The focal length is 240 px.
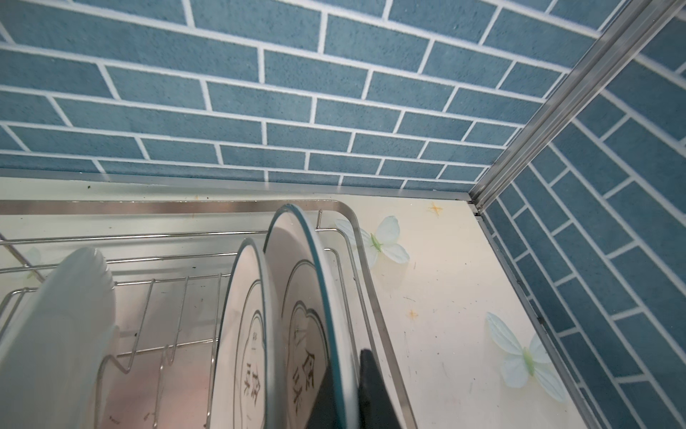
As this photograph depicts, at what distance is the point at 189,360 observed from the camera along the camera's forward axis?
22.5cm

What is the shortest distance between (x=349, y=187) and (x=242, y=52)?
0.241 meters

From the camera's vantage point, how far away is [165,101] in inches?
11.11

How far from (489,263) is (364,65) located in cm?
33.1

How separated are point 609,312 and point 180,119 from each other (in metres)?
0.605

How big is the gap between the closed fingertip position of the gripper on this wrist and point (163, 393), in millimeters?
214

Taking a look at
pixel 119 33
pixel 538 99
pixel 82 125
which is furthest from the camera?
pixel 538 99

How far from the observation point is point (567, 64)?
33.2cm

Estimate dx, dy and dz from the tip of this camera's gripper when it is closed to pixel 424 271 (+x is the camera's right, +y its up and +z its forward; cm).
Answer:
(11.2, -1.4, 25.7)

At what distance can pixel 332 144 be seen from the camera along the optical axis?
0.367 metres

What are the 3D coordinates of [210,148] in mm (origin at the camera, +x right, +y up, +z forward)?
(-194, 100, 339)

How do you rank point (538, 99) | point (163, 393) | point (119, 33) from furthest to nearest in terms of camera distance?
point (538, 99) > point (119, 33) > point (163, 393)

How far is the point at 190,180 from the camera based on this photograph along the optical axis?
0.352 metres

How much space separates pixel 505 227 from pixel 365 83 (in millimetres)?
373

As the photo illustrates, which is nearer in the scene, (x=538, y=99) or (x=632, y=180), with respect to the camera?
(x=632, y=180)

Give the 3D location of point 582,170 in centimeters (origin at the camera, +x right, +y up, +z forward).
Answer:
(34.1, 7.5, 35.2)

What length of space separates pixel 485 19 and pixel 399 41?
99mm

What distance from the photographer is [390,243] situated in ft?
1.197

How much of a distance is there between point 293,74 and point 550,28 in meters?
0.313

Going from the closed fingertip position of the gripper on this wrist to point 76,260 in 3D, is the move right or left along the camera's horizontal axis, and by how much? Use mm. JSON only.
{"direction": "left", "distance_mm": 134}

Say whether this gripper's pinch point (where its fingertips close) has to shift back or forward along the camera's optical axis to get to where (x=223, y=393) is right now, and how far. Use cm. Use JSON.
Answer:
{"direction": "forward", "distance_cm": 8.1}

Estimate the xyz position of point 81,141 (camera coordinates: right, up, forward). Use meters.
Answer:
(-0.335, 0.098, 0.302)

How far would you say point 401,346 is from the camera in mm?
284

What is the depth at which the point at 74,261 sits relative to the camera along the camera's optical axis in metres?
0.118

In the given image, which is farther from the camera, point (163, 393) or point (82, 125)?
point (82, 125)

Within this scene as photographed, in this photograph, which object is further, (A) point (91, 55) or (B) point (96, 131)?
(B) point (96, 131)

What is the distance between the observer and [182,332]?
0.237 metres
